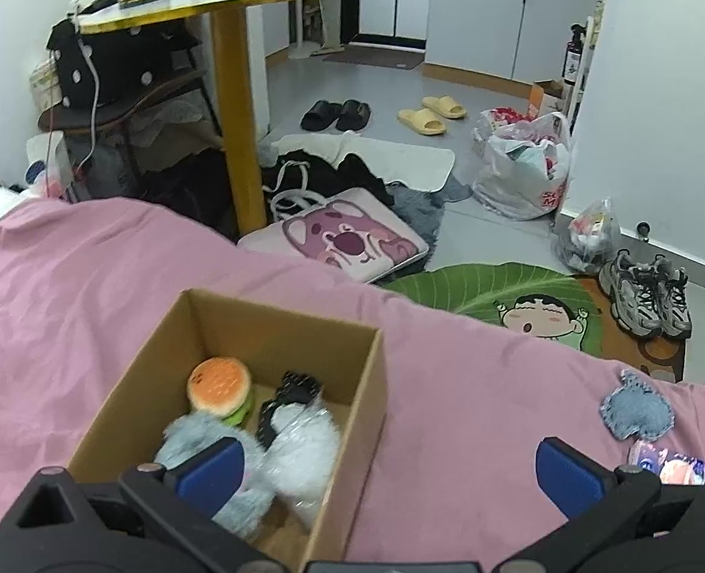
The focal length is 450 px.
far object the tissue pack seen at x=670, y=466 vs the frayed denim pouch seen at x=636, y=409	the frayed denim pouch
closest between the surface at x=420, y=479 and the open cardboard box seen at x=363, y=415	the open cardboard box seen at x=363, y=415
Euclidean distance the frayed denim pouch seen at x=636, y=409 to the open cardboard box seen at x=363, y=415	23.1 centimetres
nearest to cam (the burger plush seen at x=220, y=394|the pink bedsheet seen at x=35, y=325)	the burger plush
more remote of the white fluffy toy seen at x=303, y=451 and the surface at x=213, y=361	the surface at x=213, y=361
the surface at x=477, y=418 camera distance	32.8 centimetres
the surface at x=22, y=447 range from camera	29.7 centimetres
